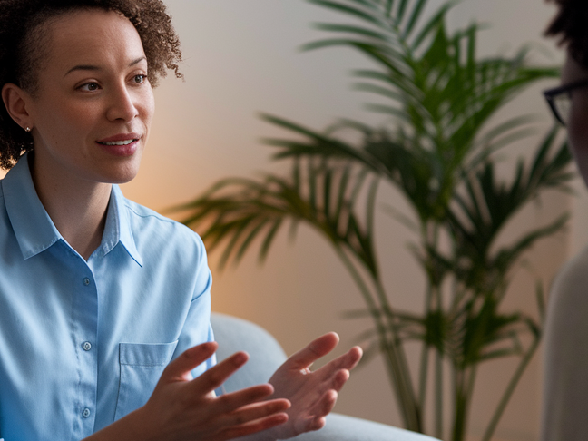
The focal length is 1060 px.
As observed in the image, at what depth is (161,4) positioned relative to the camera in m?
1.58

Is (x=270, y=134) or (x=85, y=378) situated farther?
(x=270, y=134)

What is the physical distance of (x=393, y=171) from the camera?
2765 mm

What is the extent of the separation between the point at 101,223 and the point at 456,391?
1589 mm

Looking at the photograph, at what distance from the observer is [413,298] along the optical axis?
133 inches

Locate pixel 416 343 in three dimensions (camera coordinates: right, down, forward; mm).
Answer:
(390, 391, 3385)

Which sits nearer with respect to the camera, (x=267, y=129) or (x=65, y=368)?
(x=65, y=368)

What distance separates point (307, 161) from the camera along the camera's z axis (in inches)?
124

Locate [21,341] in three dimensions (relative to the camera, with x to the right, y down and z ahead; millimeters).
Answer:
(-343, 153, 1326)

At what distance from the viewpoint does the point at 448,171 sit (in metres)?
2.70

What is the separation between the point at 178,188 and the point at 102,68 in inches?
64.0

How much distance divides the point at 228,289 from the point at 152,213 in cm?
153

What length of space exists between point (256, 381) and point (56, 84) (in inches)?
30.2

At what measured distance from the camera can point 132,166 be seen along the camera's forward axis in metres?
1.42

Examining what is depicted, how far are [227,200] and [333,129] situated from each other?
16.4 inches

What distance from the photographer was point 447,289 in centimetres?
348

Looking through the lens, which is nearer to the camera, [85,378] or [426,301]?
[85,378]

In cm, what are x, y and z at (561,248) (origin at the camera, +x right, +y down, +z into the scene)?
(79, 8, 317)

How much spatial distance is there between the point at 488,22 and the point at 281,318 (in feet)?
3.68

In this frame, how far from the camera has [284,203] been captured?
3.05 metres

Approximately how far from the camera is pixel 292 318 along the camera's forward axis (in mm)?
3225
